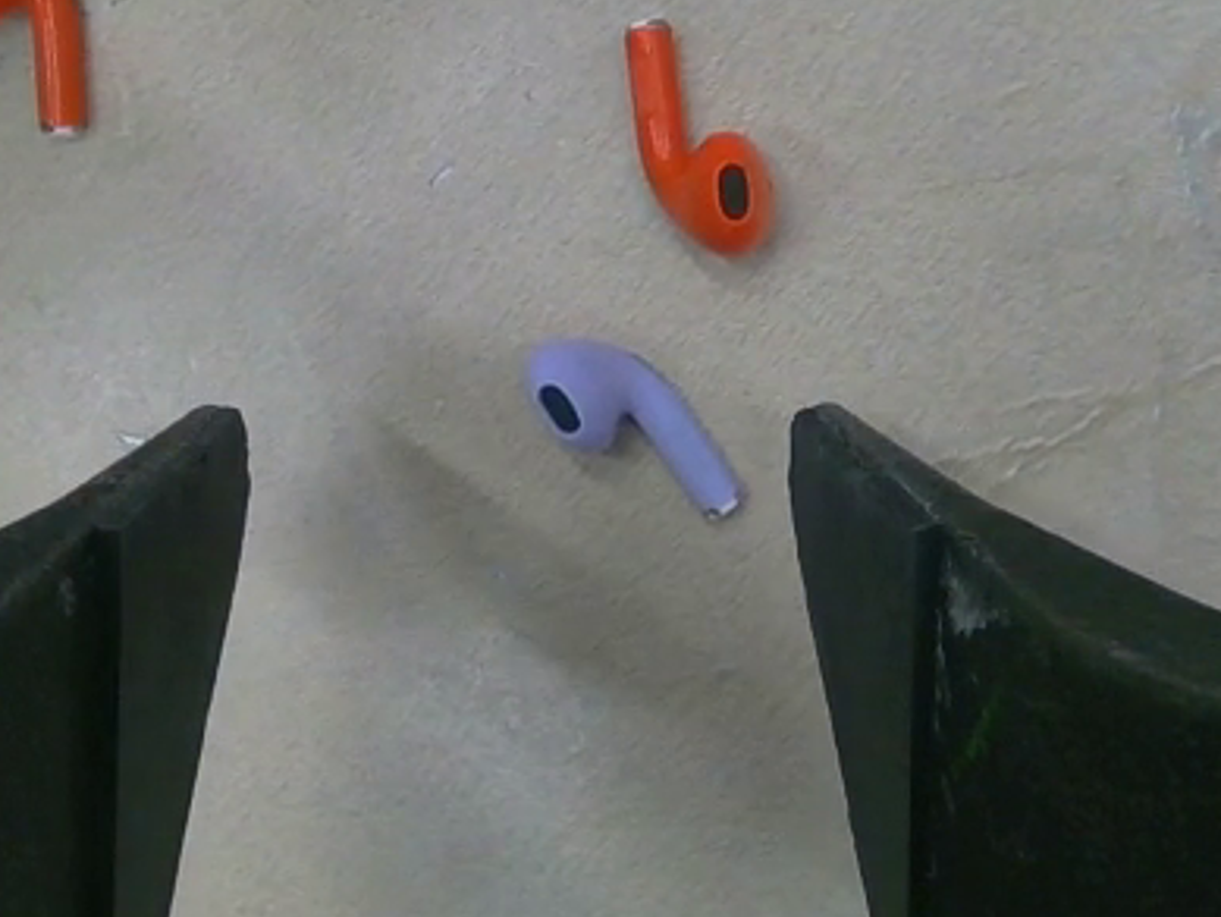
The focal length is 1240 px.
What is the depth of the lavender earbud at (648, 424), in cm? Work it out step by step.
Physical size ≈ 3.0 cm
Endpoints: (530, 364), (731, 466)
Size in pixels = sqrt((731 - 530)^2 + (466 - 364)^2) = 225 px
Depth = focal length * physical size / size in pixels = 1240 * 3.0 / 225 = 16.5 cm
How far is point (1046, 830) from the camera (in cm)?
7.7
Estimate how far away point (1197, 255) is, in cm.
15.3
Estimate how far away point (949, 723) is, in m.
0.094
